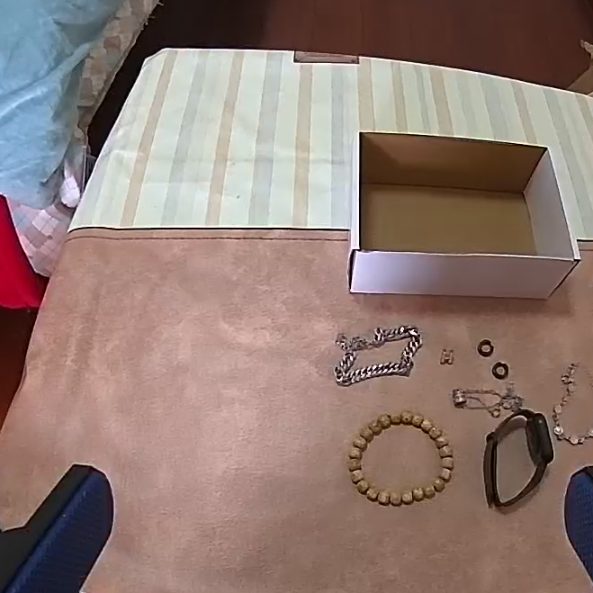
Question: Considering the gripper fingers open to 110 mm, is the cardboard box at [448, 215] narrow enough to fit between them? True or false?
Answer: False

Question: Which lateral direction should the cardboard box at [448, 215] be displaced in so that it is horizontally centred in the frame, the camera remaining stationary?
Answer: left

